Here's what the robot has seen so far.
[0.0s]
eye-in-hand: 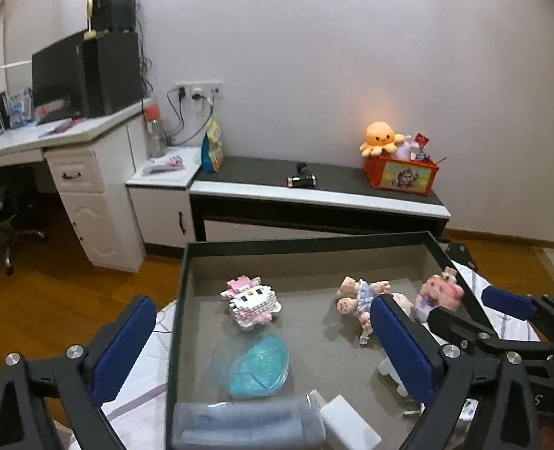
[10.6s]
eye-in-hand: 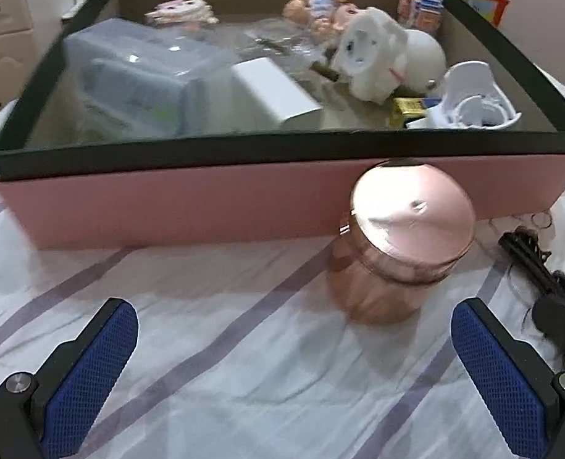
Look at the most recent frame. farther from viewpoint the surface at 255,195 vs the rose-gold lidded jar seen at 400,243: The surface at 255,195
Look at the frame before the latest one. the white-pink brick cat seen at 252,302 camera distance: 22 centimeters
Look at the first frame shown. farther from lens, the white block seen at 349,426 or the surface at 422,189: The surface at 422,189
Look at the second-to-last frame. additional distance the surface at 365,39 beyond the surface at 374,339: 68 centimeters
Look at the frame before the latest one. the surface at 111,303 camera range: 97 centimeters
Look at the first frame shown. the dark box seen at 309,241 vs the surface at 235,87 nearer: The dark box seen at 309,241
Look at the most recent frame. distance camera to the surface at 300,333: 14 centimeters
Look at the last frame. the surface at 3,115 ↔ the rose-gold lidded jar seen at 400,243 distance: 27 centimeters
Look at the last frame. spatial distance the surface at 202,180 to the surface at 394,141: 7 centimeters
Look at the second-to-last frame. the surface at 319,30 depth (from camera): 90 centimeters
